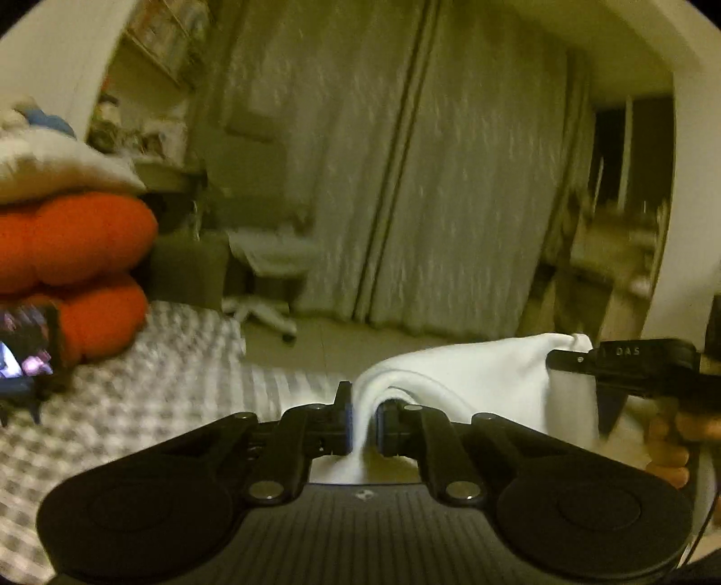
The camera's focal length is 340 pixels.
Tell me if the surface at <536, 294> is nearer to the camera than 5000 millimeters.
Yes
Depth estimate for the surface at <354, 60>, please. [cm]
159.1 centimeters
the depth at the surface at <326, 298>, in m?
2.049 meters
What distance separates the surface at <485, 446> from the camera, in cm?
8.0 centimeters
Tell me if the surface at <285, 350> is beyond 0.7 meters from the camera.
Yes
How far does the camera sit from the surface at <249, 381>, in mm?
439 millimeters
